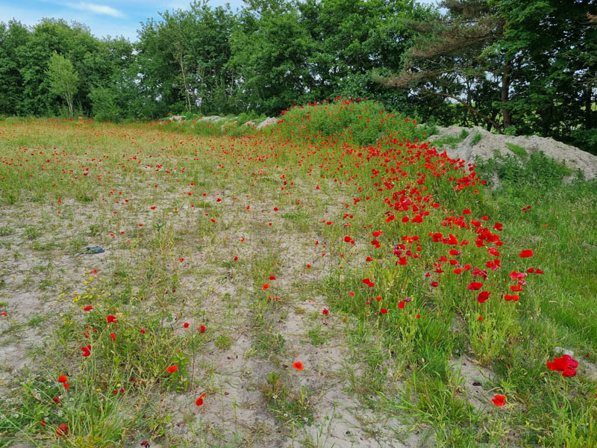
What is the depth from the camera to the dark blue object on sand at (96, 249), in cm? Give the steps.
Edge pixels: (85, 250), (104, 249)
True span parallel to the image plane ≈ 25.1 cm
Apparent span = √((104 - 85)² + (250 - 249)²) = 19 px
Focal length ≈ 310 px
Depth = focal length × true span / apparent span = 310 × 25.1 / 19 = 409.5 cm
